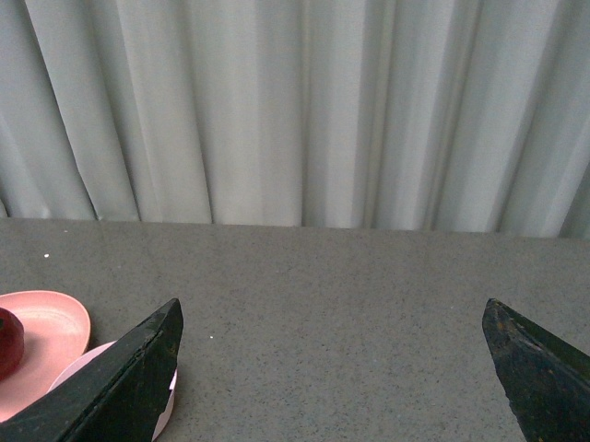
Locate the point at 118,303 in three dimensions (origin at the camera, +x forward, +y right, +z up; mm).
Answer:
(518, -251, -111)

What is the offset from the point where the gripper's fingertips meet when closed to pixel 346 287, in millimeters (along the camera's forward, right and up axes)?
(445, 67, -70)

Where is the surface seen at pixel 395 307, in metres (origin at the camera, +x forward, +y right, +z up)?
(0.511, 0.140, -0.114)

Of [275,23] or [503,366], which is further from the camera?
[275,23]

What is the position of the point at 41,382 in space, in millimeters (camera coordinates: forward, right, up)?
(411, -287, -178)

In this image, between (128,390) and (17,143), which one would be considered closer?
(128,390)

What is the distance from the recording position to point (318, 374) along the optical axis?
417 millimetres

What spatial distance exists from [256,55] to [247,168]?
18.7 centimetres

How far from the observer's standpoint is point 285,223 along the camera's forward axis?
700 millimetres

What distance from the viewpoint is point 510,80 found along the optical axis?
558 millimetres

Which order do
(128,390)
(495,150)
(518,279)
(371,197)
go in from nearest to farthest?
(128,390) < (518,279) < (495,150) < (371,197)

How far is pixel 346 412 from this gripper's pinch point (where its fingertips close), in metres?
0.33

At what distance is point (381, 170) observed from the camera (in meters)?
0.68

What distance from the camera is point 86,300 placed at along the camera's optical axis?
20.56 inches

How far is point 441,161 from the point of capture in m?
0.66

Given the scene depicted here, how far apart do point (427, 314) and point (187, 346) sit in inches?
12.49

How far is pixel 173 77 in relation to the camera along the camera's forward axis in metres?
0.56

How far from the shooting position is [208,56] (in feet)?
1.83

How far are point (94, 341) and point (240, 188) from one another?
33.6 centimetres

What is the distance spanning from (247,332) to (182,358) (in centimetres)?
8.3

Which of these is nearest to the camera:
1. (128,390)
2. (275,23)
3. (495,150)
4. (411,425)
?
(128,390)

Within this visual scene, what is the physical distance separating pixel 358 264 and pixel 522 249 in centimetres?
29.4

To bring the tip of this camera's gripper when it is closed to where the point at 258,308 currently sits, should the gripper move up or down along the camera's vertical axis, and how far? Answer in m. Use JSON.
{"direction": "down", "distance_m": 0.093}

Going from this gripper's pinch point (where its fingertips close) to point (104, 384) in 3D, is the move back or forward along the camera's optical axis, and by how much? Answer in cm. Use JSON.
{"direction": "back", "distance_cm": 3.3}

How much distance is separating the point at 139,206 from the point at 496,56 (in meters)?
0.67

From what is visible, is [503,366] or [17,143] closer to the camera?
[503,366]

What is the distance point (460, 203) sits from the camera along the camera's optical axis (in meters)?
0.69
